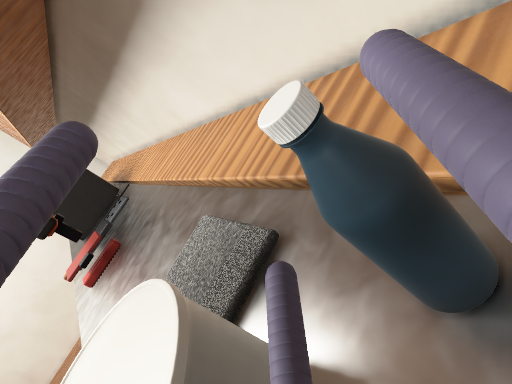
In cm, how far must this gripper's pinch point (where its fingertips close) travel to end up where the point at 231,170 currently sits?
61.0

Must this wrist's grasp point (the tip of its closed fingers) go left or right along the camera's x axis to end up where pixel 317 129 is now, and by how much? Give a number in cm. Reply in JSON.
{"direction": "right", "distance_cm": 3.9}

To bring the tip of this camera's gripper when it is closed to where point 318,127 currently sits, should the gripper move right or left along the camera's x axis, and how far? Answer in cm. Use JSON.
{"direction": "right", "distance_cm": 3.9}

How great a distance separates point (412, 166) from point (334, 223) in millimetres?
58

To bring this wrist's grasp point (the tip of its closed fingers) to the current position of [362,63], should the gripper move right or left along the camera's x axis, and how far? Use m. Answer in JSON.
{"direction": "right", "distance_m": 0.039}

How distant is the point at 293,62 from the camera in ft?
2.350

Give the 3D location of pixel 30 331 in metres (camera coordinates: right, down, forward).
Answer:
(-2.587, 1.600, 3.734)

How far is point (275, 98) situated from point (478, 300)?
214 millimetres

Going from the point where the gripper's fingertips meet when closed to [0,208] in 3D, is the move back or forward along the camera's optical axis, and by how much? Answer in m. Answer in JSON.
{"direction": "back", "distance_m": 0.059}

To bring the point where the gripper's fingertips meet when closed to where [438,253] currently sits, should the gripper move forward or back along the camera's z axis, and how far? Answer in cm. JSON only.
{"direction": "forward", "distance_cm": 7.2}

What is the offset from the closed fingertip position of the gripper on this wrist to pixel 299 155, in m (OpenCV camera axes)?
(0.030, -0.011, 0.053)

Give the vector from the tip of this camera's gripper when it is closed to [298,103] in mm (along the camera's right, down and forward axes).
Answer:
(27, -35, 29)

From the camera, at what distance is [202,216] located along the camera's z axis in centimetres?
77.2

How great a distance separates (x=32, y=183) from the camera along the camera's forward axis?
92 mm

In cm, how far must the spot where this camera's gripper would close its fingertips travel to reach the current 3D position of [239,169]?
57.6

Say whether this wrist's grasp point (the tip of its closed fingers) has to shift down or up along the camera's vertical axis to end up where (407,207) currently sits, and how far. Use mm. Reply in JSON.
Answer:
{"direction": "down", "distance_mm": 20}

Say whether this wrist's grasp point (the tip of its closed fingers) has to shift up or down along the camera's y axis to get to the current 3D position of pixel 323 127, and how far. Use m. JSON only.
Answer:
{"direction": "up", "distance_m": 0.025}

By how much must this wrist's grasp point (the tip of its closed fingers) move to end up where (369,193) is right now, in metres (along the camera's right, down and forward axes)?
(0.070, 0.012, 0.047)

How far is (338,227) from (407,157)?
6.0cm

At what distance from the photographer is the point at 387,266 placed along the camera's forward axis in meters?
0.228
